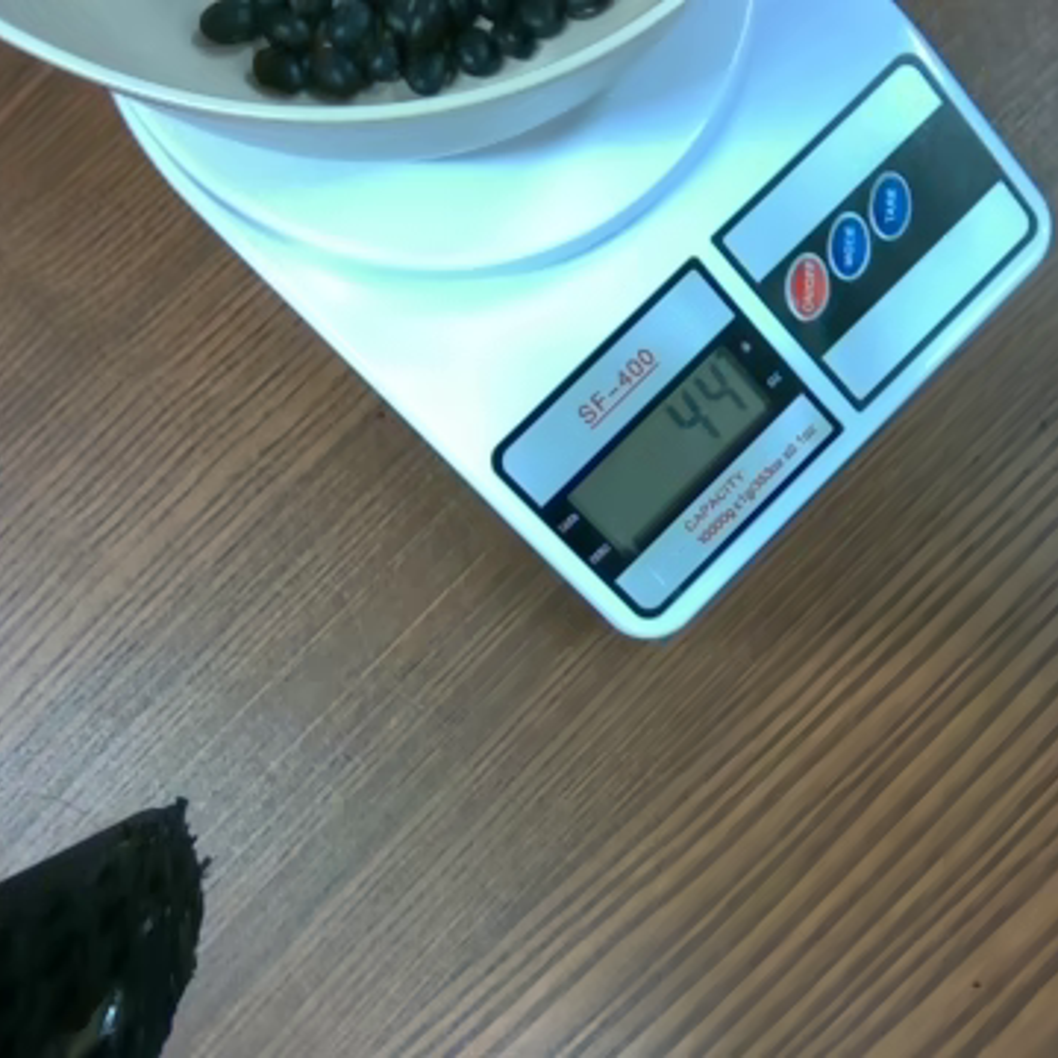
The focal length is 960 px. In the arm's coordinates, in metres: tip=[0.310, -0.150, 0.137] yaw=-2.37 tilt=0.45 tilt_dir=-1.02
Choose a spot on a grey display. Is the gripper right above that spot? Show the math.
Grey display: at (706, 439)
Going straight down, the gripper lands at: (598, 650)
Error right in the picture ≈ 0.025 m
Error up in the picture ≈ 0.053 m
Picture right, in the arm's axes = (cos(yaw), sin(yaw)) = (cos(-2.37), sin(-2.37)) = (-0.717, -0.697)
Picture up, in the arm's axes = (-sin(yaw), cos(yaw)) = (0.697, -0.717)
Move = error right × picture right + error up × picture up = 0.025 × (-0.717, -0.697) + 0.053 × (0.697, -0.717) = (0.019, -0.055) m
Goal = tip + move = (0.310, -0.150) + (0.019, -0.055) = (0.329, -0.205) m
Distance to move = √(0.019² + (-0.055)²) = 0.058 m
Lined up (within 0.02 m)? 0.058 ≥ 0.02, so no
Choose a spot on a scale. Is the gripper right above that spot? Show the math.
Scale: at (442, 339)
Going straight down, the gripper lands at: (598, 650)
Error right in the picture ≈ -0.036 m
Error up in the picture ≈ 0.074 m
Picture right, in the arm's axes = (cos(yaw), sin(yaw)) = (cos(-2.37), sin(-2.37)) = (-0.717, -0.697)
Picture up, in the arm's axes = (-sin(yaw), cos(yaw)) = (0.697, -0.717)
Move = error right × picture right + error up × picture up = -0.036 × (-0.717, -0.697) + 0.074 × (0.697, -0.717) = (0.077, -0.028) m
Goal = tip + move = (0.310, -0.150) + (0.077, -0.028) = (0.387, -0.178) m
Distance to move = √(0.077² + (-0.028)²) = 0.082 m
Lined up (within 0.02 m)? 0.082 ≥ 0.02, so no
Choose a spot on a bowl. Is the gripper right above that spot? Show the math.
Bowl: at (459, 104)
Going straight down, the gripper lands at: (598, 650)
Error right in the picture ≈ -0.024 m
Error up in the picture ≈ 0.093 m
Picture right, in the arm's axes = (cos(yaw), sin(yaw)) = (cos(-2.37), sin(-2.37)) = (-0.717, -0.697)
Picture up, in the arm's axes = (-sin(yaw), cos(yaw)) = (0.697, -0.717)
Move = error right × picture right + error up × picture up = -0.024 × (-0.717, -0.697) + 0.093 × (0.697, -0.717) = (0.082, -0.050) m
Goal = tip + move = (0.310, -0.150) + (0.082, -0.050) = (0.392, -0.200) m
Distance to move = √(0.082² + (-0.050)²) = 0.096 m
Lined up (within 0.02 m)? 0.096 ≥ 0.02, so no
